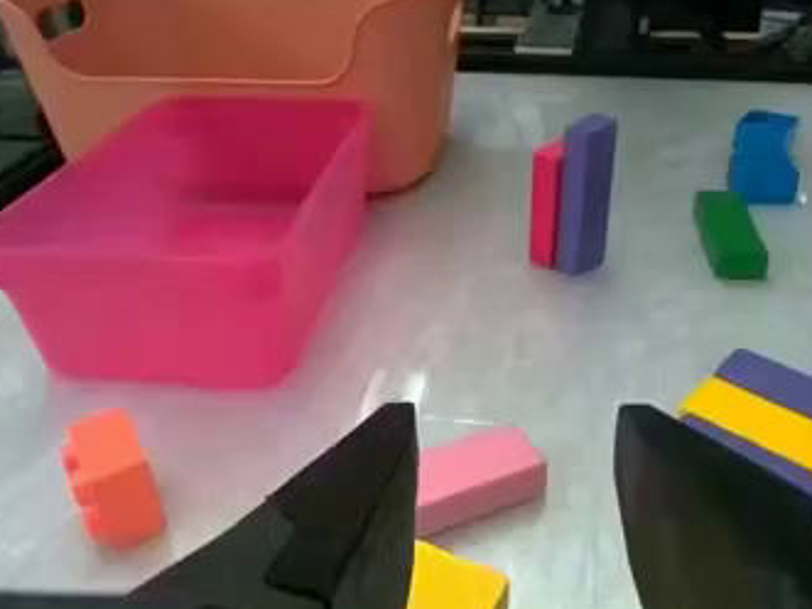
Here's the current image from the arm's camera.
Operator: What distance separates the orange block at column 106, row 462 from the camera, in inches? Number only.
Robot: 9.9
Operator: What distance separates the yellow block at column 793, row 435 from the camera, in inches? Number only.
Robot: 10.9
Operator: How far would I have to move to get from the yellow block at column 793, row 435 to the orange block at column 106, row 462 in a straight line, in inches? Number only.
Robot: 9.1
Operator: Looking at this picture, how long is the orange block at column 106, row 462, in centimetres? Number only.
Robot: 4.4
